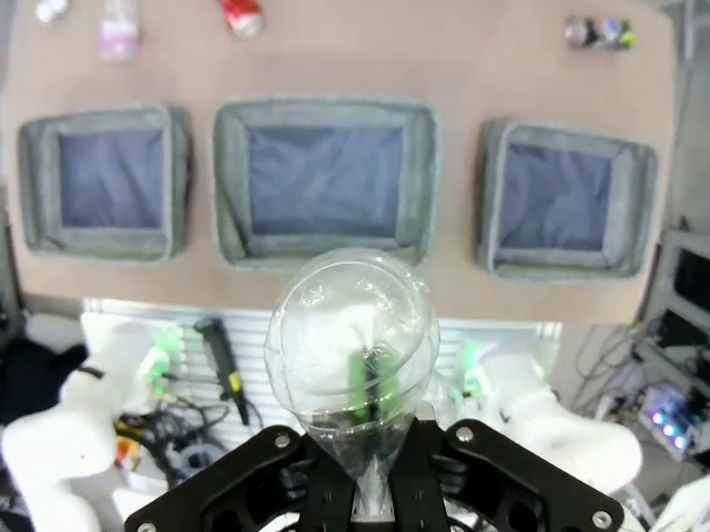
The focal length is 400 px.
(1) Which is closer: the spot at pixel 565,426, the spot at pixel 323,504?
Solution: The spot at pixel 323,504
(2) What is the depth value of the spot at pixel 143,165? Use centimeters. A rough figure will do.
Solution: About 55 cm
(3) The spot at pixel 607,341 — depth? Use centimeters. A rough figure will do.
Solution: About 168 cm
(4) Who's closer to the camera, the spot at pixel 598,21 or the spot at pixel 252,317?
Solution: The spot at pixel 598,21
